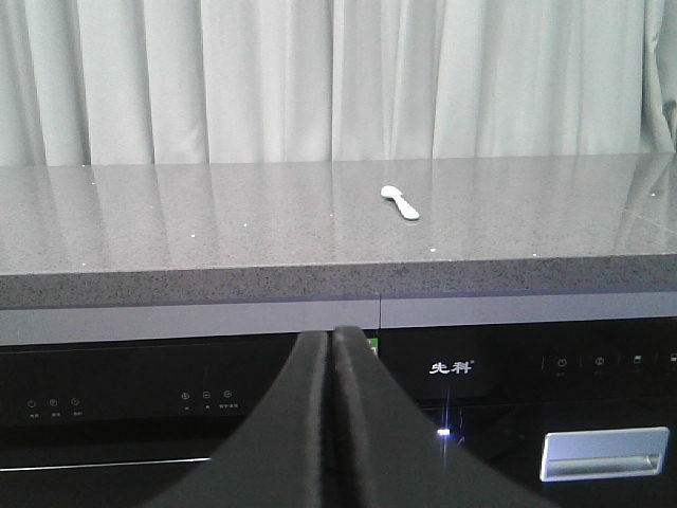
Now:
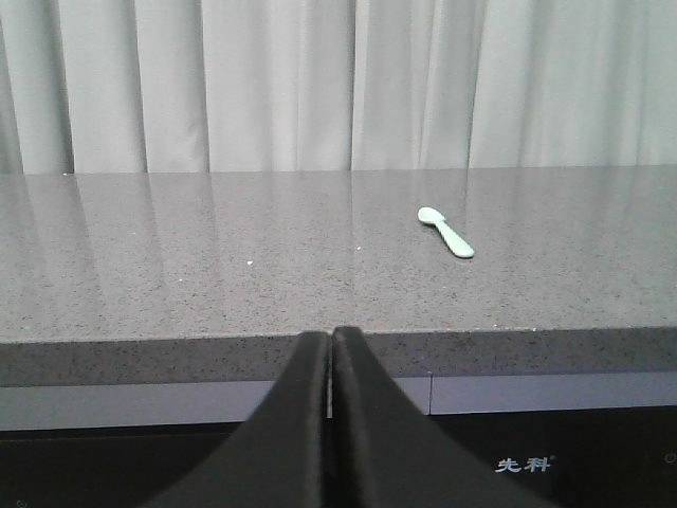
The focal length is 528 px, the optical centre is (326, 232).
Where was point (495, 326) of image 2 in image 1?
[423, 259]
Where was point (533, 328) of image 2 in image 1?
[450, 260]
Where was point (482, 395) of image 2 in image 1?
[417, 312]
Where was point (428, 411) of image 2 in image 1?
[379, 325]
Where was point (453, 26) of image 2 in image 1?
[415, 38]
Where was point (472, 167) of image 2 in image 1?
[435, 158]
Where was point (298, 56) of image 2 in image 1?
[285, 63]
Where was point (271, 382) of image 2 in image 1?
[262, 302]
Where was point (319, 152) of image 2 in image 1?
[304, 146]
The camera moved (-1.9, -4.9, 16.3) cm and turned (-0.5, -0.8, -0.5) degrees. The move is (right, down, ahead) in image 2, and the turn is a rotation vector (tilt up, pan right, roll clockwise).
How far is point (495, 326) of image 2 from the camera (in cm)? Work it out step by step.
Same point in image 1: (423, 259)
Lens distortion: small
With the camera's turn undone = (423, 259) rotated by (0.5, 0.8, 0.5) degrees = (430, 255)
Shift in y = 255 − 326 = -71 px
Pixels from centre = 255 − 232 = 23 px
Depth = (focal length × move down − pixels from centre × move ahead) / shift = (528 × (-4.9) − 23 × 16.3) / (-71) = (-2587.2 − 374.9) / (-71) = -2962.1 / (-71) = 41.7 cm
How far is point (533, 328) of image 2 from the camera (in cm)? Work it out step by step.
Same point in image 1: (450, 260)
Lens distortion: small
With the camera's turn undone = (450, 260) rotated by (0.5, 0.8, 0.5) degrees = (458, 257)
Shift in x = 458 − 533 = -75 px
Pixels from centre = 458 − 326 = 132 px
Depth = (focal length × move right − pixels from centre × move ahead) / shift = (528 × (-1.9) − 132 × 16.3) / (-75) = (-1003.2 − 2151.6) / (-75) = -3154.8 / (-75) = 42.1 cm
